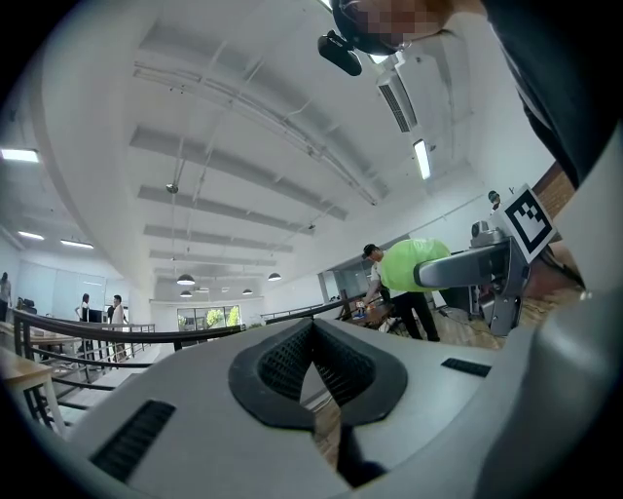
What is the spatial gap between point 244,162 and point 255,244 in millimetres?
3544

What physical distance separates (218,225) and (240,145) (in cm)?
273.6

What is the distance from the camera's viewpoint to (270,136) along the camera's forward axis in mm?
2009

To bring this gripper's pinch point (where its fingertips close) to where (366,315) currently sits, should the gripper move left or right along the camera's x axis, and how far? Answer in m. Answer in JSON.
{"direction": "right", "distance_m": 0.772}

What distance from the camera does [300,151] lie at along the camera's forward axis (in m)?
2.405

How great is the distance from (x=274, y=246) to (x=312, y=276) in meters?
1.996

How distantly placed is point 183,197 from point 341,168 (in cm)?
357.7

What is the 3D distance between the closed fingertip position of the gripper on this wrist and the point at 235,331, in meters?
1.294

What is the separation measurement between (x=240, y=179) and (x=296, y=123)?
1.498 m

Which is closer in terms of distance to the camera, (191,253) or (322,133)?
(322,133)

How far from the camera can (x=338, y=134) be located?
2113mm

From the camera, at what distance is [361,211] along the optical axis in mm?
4640

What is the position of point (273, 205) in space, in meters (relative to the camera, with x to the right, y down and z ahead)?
(-1.079, -1.162, 3.849)

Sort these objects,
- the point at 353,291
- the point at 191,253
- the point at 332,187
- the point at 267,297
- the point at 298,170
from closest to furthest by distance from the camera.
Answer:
the point at 298,170 → the point at 332,187 → the point at 191,253 → the point at 353,291 → the point at 267,297

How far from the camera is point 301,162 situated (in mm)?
2644

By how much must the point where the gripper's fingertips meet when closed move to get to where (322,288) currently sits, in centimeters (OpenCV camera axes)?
(37.6, 153.0, 540.0)

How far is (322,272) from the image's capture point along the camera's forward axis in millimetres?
5811

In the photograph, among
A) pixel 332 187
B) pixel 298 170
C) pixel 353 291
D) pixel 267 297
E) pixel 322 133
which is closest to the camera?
pixel 322 133

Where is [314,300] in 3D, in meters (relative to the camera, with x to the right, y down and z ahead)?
(0.087, 2.068, 5.546)

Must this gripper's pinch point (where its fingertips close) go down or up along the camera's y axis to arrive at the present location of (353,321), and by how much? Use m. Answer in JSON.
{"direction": "down", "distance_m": 0.942}

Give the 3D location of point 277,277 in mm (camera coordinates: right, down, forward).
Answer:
(-1324, 1127, 5459)

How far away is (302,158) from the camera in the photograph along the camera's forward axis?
2556mm

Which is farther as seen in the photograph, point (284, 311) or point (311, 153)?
point (284, 311)

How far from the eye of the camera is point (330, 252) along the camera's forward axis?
5361 mm

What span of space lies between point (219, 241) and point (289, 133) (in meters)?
4.133

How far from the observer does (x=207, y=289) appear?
226.47 inches

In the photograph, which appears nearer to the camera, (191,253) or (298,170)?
(298,170)
